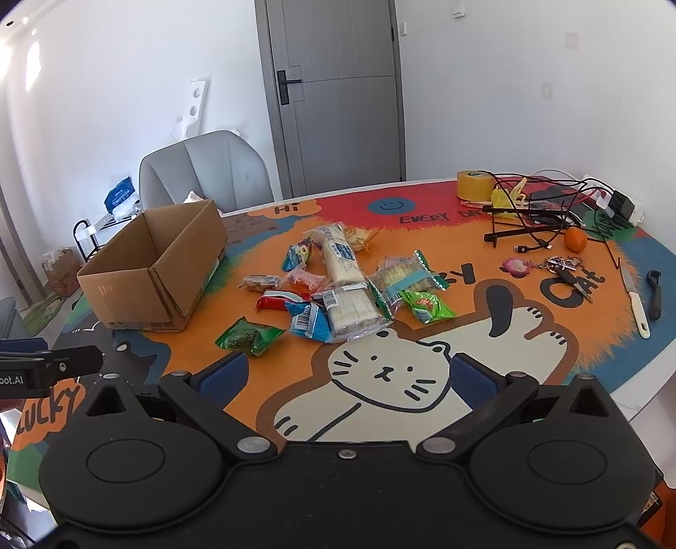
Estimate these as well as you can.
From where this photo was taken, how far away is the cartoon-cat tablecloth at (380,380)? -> ~27.9 cm.
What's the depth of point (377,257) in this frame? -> ~45.1 cm.
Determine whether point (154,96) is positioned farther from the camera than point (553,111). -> Yes.
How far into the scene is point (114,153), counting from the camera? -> ~160.3 cm.
